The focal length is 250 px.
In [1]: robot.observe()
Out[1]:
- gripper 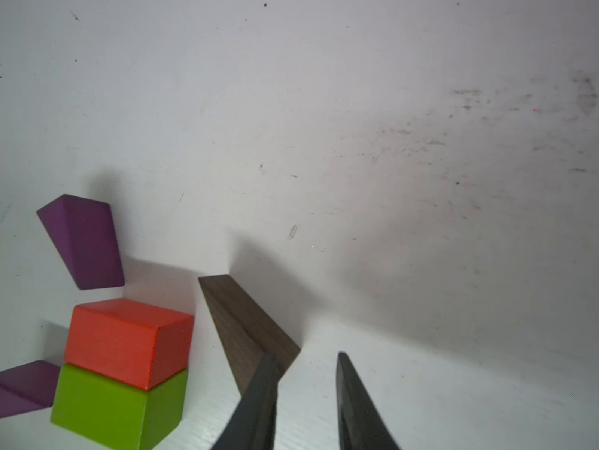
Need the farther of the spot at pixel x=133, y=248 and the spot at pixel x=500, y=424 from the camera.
The spot at pixel x=133, y=248 is further away.

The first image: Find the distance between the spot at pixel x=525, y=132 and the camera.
Around 0.123 m.

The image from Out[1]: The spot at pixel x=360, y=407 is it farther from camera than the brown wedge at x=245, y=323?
no

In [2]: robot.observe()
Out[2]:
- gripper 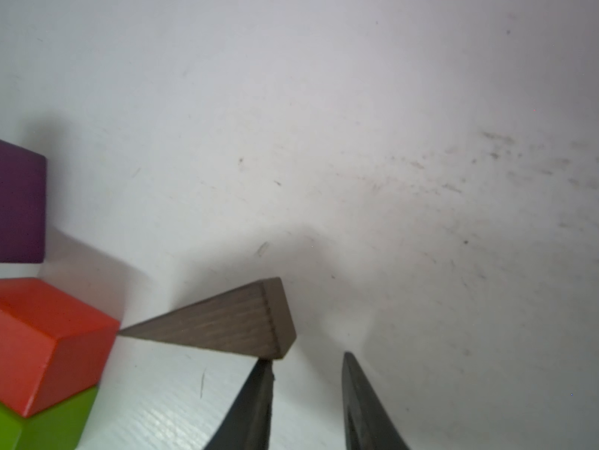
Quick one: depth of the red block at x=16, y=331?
I'd say 0.098 m.

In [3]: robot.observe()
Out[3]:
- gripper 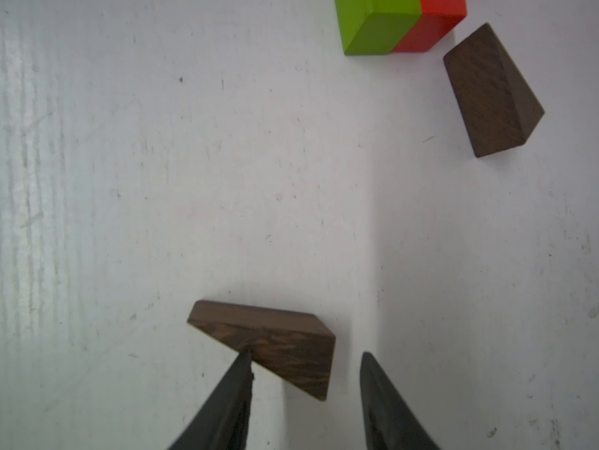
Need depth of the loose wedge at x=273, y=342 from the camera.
0.101 m or so.

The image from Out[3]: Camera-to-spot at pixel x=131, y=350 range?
I'd say 0.110 m.

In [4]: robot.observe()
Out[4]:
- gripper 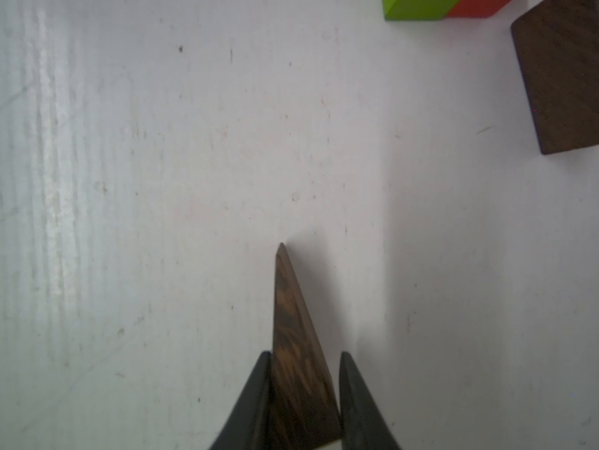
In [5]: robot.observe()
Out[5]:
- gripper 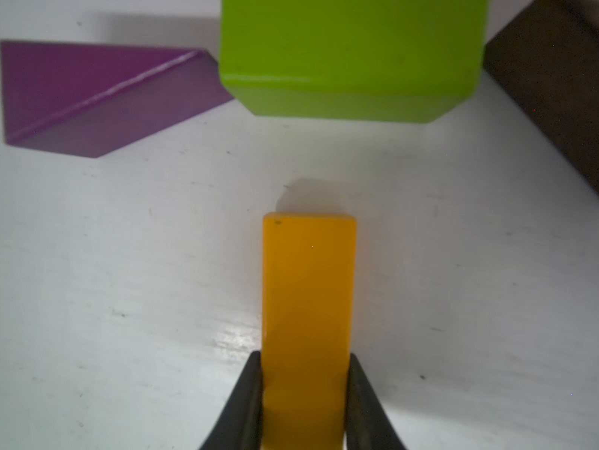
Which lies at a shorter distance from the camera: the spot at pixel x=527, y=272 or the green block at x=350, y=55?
The green block at x=350, y=55 is nearer the lens.

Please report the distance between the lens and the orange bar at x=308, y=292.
It's 0.077 m away.

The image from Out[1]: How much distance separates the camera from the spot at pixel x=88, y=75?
About 0.206 m.

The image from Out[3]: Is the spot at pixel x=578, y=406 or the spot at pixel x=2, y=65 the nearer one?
The spot at pixel x=2, y=65 is the nearer one.

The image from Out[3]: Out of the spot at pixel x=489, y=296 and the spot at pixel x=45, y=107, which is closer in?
That's the spot at pixel x=45, y=107.

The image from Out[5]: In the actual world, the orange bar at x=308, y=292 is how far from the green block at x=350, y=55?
Approximately 0.060 m.

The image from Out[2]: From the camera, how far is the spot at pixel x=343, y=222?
About 0.115 m from the camera.

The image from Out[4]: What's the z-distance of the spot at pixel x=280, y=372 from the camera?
Maybe 0.078 m.

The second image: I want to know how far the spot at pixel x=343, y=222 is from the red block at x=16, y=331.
Close to 0.137 m.

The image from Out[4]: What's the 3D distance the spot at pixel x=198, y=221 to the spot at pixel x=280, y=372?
~0.060 m

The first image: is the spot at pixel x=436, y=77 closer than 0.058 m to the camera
no

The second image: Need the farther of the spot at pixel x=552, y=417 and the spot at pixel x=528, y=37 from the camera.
The farther one is the spot at pixel x=528, y=37.

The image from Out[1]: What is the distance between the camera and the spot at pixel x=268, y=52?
The depth is 0.166 m.

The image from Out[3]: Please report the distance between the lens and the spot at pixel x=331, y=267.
That's 0.136 m.

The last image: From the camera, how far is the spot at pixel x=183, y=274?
It's 0.098 m away.

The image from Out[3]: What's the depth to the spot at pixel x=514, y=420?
0.174 m.

